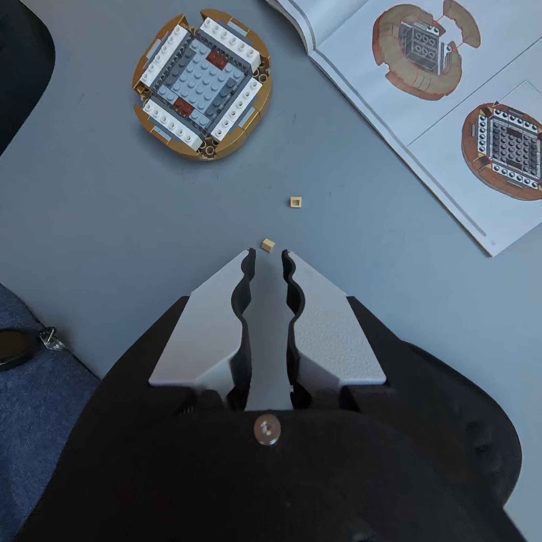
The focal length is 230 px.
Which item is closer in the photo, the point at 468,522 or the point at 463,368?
the point at 468,522

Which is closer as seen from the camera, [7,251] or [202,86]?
[202,86]

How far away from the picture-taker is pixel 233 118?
0.525 ft

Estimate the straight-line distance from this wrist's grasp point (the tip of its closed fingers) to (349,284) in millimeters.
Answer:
65

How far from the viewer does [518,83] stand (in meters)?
0.15

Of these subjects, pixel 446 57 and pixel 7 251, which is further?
pixel 7 251

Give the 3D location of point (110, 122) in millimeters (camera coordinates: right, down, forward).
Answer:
(-135, -124, 191)

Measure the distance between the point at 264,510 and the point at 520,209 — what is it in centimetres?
21.9

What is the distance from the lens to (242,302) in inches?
4.25

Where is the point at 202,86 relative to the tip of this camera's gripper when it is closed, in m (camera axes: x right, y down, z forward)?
(-0.048, -0.120, 0.011)

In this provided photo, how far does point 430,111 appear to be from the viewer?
16.0cm

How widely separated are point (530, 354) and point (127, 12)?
401 mm

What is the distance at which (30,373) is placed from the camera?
153mm

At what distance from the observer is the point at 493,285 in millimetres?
155

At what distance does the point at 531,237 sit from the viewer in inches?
5.98

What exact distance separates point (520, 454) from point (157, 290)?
0.27m

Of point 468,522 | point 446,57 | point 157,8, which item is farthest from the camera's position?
point 157,8

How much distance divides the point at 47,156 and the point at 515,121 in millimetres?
362

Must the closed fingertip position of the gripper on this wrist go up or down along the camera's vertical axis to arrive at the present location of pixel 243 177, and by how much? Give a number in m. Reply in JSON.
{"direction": "up", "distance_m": 0.059}

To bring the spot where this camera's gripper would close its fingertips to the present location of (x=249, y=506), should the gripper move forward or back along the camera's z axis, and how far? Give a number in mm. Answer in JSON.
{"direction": "back", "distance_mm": 113}

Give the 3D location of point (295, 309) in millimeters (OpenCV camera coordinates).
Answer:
(11, 18, 104)

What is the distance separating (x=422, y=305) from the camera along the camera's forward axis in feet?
0.53

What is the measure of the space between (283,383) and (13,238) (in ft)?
0.87

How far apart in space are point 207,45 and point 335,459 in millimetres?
240

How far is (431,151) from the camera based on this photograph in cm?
16.0

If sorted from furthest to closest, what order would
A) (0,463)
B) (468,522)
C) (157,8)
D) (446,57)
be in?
1. (157,8)
2. (446,57)
3. (0,463)
4. (468,522)

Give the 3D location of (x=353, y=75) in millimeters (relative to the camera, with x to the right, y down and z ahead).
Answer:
(60, -142, 165)
